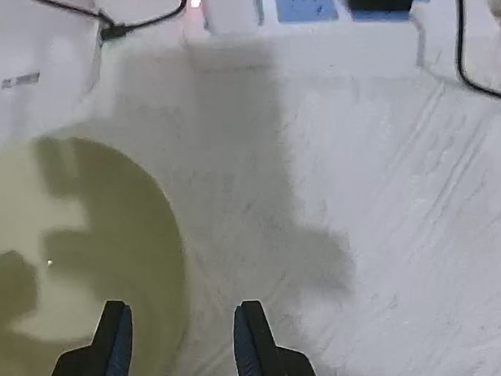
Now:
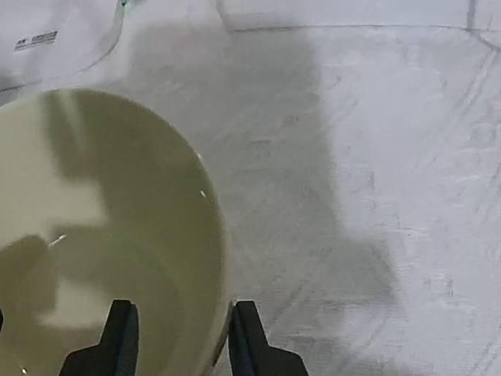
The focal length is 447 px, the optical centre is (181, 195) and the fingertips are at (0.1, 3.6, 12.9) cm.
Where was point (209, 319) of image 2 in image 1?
[179, 335]
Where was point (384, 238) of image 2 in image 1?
[336, 258]
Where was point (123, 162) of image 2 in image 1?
[104, 197]
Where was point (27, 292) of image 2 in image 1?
[15, 313]
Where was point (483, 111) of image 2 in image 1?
[430, 140]
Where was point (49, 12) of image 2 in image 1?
[32, 54]
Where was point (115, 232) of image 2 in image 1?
[97, 260]
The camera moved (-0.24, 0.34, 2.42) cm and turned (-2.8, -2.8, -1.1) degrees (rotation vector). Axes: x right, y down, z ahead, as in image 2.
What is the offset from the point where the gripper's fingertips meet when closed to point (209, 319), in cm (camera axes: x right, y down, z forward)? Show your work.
Match in image 1: (179, 335)
Lens distortion: too large to triangulate
Depth ≈ 11.8 cm
Right of the camera = (x - centre x) * depth / focal length = (209 - 181) * 11.8 / 447 = 0.7 cm
Down from the camera = (y - centre y) * depth / focal length = (319 - 195) * 11.8 / 447 = 3.3 cm
Offset = (right, down, depth) - fingertips = (0.7, 3.3, 11.8) - (0.1, 3.6, 12.9) = (0.6, -0.3, -1.1) cm
Would the fingertips close on that exact spot? yes
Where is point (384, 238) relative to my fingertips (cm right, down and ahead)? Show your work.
Match in image 1: (336, 258)
Lens distortion: too large to triangulate
Depth ≈ 15.7 cm
Right of the camera ≈ 7.7 cm
Down from the camera ≈ 1.6 cm
Offset = (right, down, depth) - fingertips = (7.7, 1.6, 15.7) - (0.1, 3.6, 12.9) = (7.6, -2.0, 2.8) cm
Would the fingertips close on that exact spot? no
